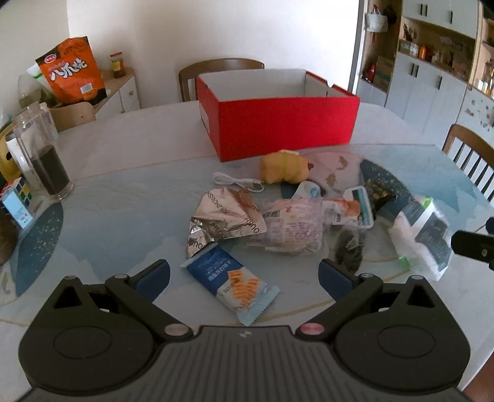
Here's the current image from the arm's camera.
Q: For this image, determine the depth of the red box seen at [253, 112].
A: 13.2 inches
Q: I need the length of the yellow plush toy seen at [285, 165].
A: 2.8 inches
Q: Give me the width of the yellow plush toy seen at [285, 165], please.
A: 1.8 inches
